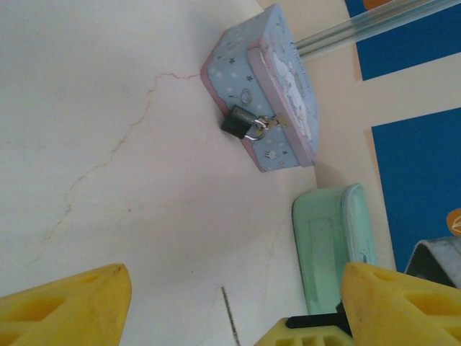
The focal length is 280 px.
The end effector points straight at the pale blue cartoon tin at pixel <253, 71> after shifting 2.0 cm to the right and 4.0 cm up.
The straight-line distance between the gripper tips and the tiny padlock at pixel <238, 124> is 24.6 cm.
